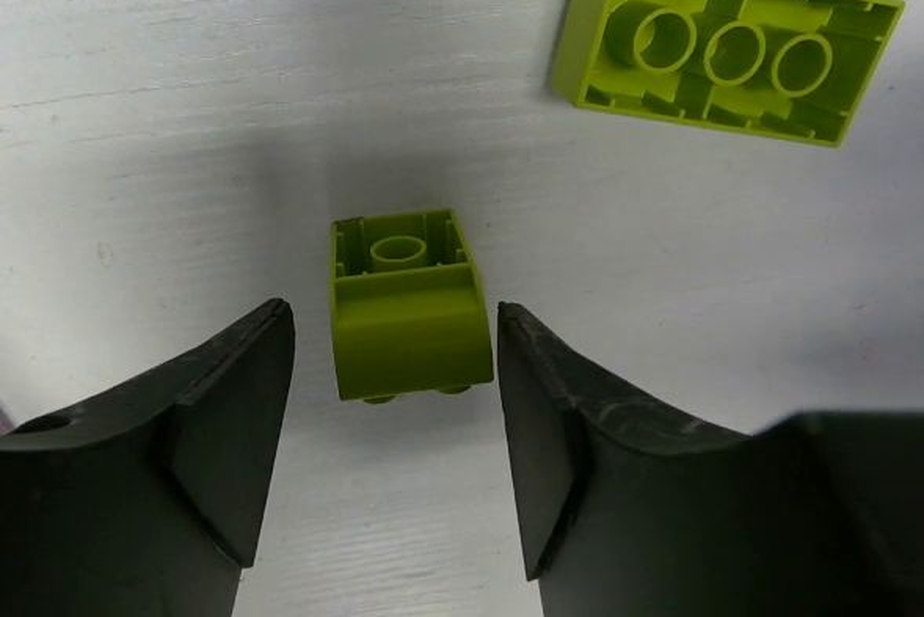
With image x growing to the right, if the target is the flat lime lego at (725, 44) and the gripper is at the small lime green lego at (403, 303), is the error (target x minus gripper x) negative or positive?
Positive.

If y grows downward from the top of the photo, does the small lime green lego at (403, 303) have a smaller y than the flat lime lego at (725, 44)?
No.

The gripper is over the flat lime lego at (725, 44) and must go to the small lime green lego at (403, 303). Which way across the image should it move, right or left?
Left.

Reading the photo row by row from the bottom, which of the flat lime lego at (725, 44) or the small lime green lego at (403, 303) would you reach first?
The small lime green lego.

